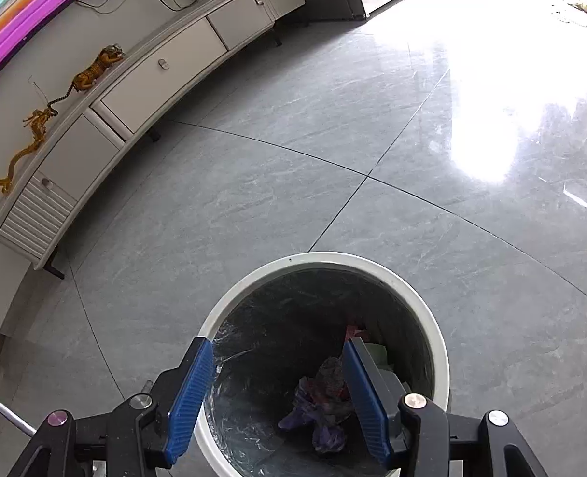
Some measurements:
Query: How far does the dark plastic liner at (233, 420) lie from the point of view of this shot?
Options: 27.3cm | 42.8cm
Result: 27.3cm
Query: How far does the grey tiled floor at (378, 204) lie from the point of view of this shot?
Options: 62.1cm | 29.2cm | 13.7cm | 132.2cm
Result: 62.1cm
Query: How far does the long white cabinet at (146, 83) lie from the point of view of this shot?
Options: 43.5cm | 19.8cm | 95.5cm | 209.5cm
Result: 95.5cm
